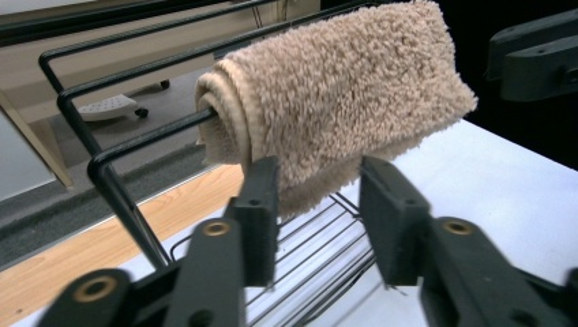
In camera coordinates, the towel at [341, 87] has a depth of 128 mm.
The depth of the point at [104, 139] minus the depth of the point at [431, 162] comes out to 1043 mm.
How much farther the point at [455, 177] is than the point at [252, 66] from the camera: 355 mm.
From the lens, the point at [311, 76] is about 112 mm away.
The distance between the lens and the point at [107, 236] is 397 mm.
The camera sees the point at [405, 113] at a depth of 140 mm.
